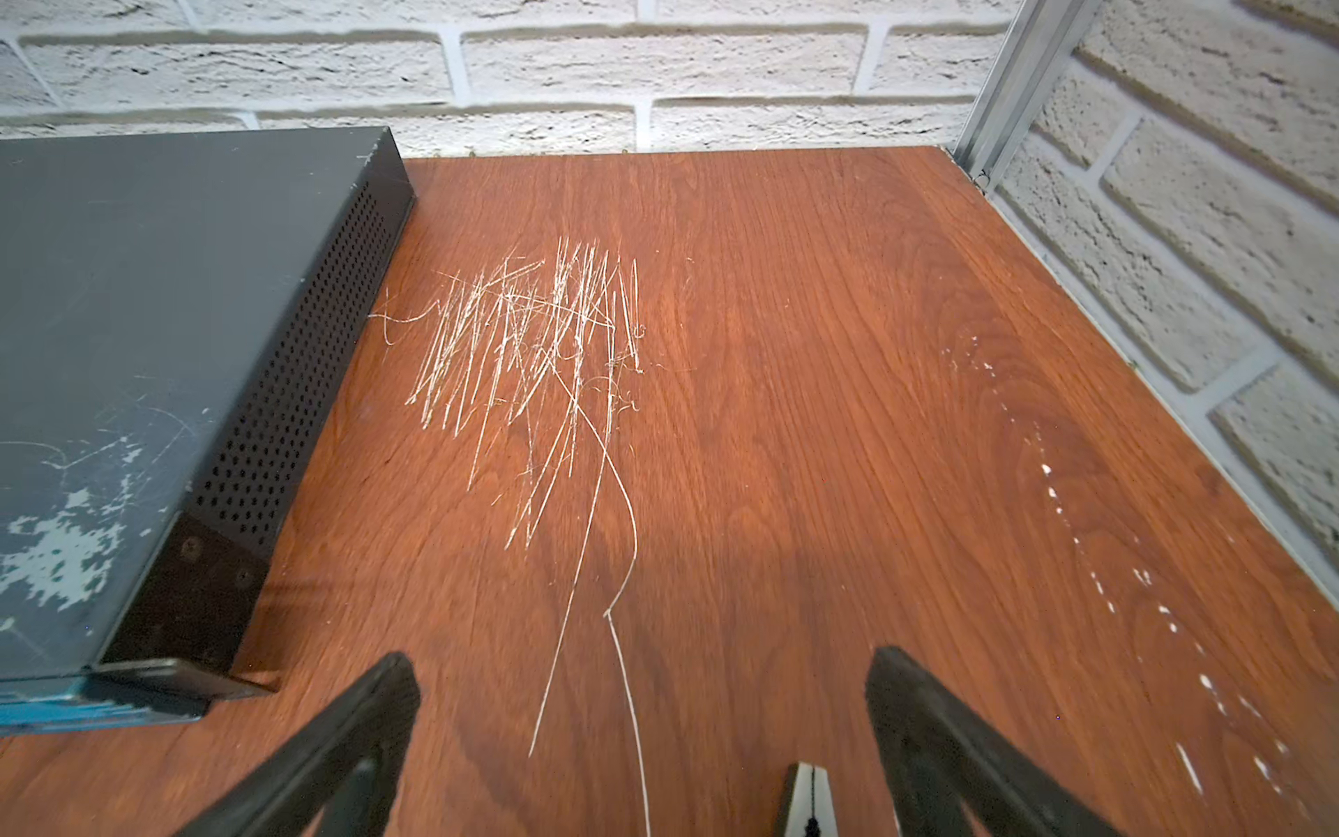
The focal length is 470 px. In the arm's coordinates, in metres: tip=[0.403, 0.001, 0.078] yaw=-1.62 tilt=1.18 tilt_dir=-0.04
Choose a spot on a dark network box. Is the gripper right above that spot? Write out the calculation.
Dark network box: at (197, 254)
Going straight down, the gripper lands at: (653, 737)
Gap right in the picture ≈ -0.211 m
Gap up in the picture ≈ 0.169 m
Picture right, in the arm's axes = (cos(yaw), sin(yaw)) = (cos(-1.62), sin(-1.62)) = (-0.049, -0.999)
Picture up, in the arm's axes = (-sin(yaw), cos(yaw)) = (0.999, -0.049)
Move = gap right × picture right + gap up × picture up = -0.211 × (-0.049, -0.999) + 0.169 × (0.999, -0.049) = (0.179, 0.203) m
New position = tip + move = (0.403, 0.001) + (0.179, 0.203) = (0.582, 0.204) m
Length of the move = √(0.179² + 0.203²) = 0.271 m
Lined up (within 0.02 m)? 0.271 ≥ 0.02, so no
